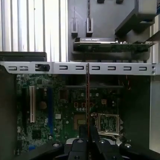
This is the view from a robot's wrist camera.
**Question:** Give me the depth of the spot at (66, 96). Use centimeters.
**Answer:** 36.0 cm

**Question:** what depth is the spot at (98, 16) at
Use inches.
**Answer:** 14.5 in

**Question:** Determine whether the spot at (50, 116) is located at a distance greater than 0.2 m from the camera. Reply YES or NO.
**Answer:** YES

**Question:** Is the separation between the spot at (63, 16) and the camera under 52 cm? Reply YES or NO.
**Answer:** YES

